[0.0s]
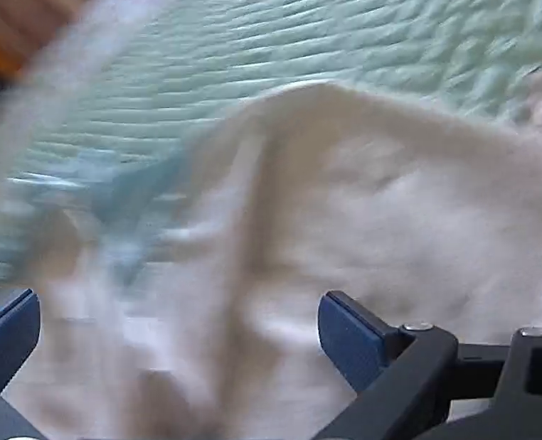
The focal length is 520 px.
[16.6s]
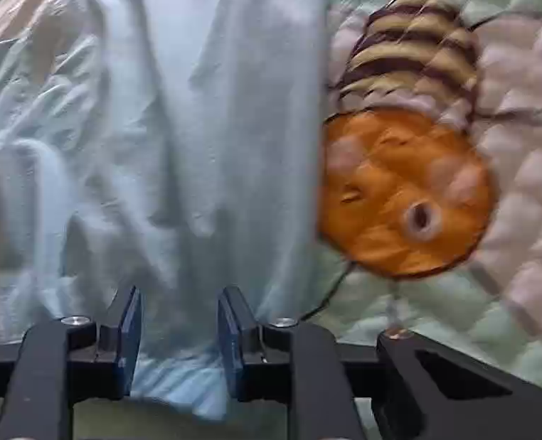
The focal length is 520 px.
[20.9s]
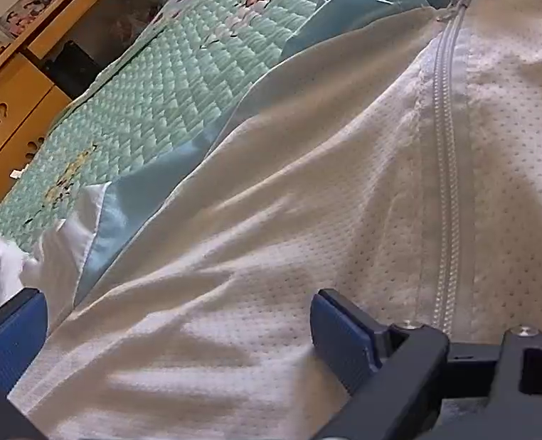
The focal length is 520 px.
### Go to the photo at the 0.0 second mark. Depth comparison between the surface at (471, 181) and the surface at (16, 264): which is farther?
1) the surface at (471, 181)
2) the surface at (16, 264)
2)

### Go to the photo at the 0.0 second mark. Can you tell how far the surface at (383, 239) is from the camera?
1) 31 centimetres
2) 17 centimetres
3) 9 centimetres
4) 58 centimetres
2)

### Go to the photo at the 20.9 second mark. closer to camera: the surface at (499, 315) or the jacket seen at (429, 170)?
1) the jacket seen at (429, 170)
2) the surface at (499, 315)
2)

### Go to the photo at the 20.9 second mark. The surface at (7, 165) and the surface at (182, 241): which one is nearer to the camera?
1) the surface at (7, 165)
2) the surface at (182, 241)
2)

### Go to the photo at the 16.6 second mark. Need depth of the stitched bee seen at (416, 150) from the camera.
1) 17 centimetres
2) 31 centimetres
1)

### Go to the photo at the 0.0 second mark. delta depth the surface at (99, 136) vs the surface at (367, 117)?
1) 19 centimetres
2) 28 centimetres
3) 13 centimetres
2)

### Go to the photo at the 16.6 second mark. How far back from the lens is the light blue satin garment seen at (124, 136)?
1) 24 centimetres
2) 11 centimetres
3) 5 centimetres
1)

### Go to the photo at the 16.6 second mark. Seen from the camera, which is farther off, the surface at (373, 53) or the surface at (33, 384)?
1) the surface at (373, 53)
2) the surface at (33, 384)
1)

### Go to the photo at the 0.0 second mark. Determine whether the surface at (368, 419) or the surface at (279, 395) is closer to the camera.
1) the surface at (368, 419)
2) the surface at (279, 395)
1)

